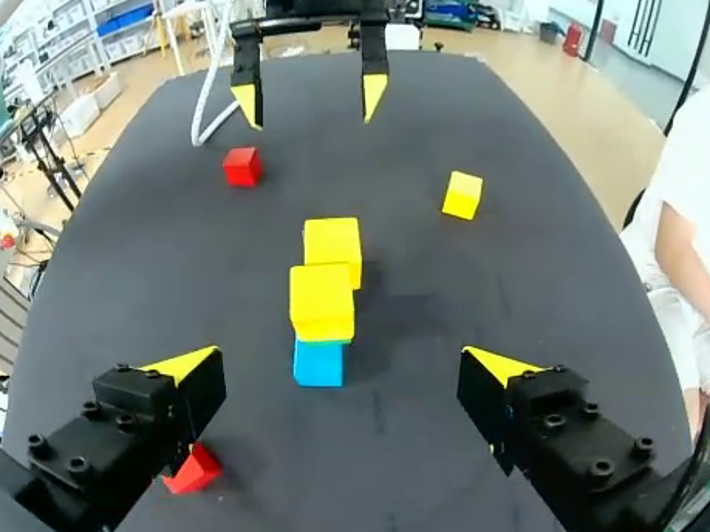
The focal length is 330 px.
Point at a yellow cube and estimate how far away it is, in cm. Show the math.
Location: (331, 240)
Endpoints: (306, 255), (361, 252)
Size in the image = sqrt((361 - 306)**2 + (255 - 252)**2) = 55 px
Actual size ~ 2.9 cm
Distance = focal length * actual size / size in the image = 330 * 2.9 / 55 = 17.4 cm
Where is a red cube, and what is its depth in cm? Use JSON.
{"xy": [242, 164], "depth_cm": 31.5}
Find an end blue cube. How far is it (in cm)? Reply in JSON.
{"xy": [317, 361], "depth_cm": 19.2}
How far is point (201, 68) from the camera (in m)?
2.515
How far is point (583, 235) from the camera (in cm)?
28.6
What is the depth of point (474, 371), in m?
0.094
